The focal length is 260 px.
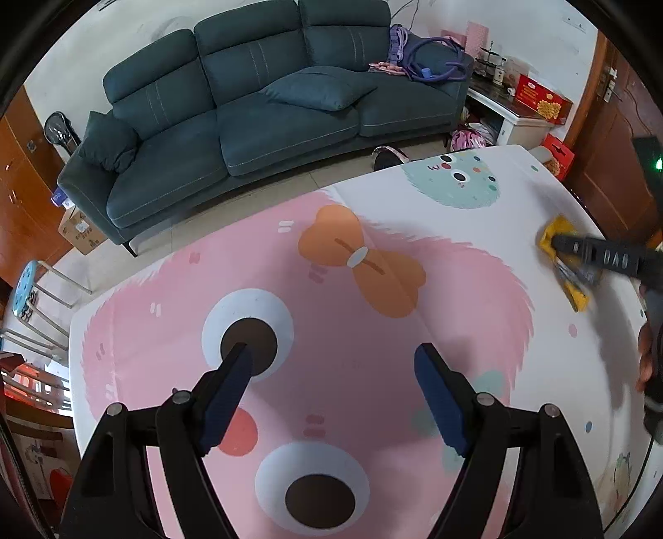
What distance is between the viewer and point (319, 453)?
4.90 inches

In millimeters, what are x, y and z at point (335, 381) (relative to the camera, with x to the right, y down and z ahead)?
(3, 60, 146)

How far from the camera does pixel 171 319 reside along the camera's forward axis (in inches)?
6.77

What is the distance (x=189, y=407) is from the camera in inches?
2.58

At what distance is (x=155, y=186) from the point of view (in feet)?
2.542

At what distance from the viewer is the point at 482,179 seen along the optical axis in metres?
0.226

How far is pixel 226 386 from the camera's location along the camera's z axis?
8.3 centimetres

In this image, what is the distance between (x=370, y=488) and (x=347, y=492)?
0.013 metres

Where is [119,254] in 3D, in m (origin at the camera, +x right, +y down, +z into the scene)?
(-1.161, -0.147, 1.042)

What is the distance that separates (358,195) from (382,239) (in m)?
0.053

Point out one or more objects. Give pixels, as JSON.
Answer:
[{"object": "wrapper", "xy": [561, 225]}]

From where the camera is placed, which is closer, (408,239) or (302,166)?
(408,239)

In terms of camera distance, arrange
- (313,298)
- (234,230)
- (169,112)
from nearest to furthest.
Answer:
(313,298) < (234,230) < (169,112)

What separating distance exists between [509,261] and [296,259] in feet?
0.576

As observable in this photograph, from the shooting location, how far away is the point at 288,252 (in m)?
0.193

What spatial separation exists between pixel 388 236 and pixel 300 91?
90.6cm

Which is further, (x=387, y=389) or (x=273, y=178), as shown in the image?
(x=273, y=178)

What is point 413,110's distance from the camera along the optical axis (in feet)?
3.025
